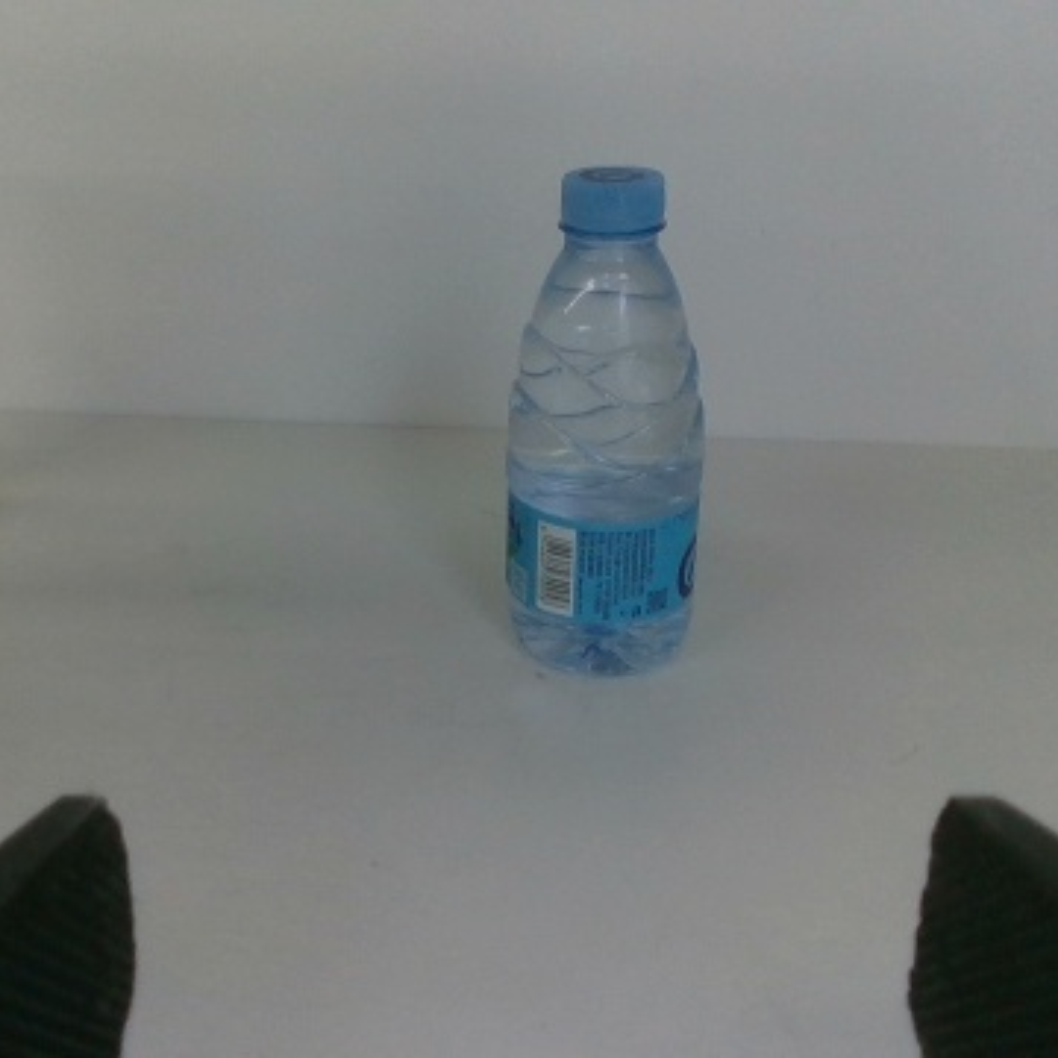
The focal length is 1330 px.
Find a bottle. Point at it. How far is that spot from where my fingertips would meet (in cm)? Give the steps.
Where the fingertips would meet: pixel (534, 884), depth ≈ 11.9 cm
Bottle: pixel (601, 407), depth ≈ 40.9 cm
Ahead = object depth - fingertip depth = 40.9 - 11.9 = 29.0 cm
Right of the fingertips ≈ 3.7 cm
Down from the fingertips ≈ -6.9 cm
Distance = sqrt(ahead^2 + right^2 + down^2) = sqrt(29.0^2 + 3.7^2 + (-6.9)^2) = 30.0 cm
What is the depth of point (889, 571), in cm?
51.8
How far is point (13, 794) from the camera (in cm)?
39.7
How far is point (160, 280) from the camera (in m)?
0.64
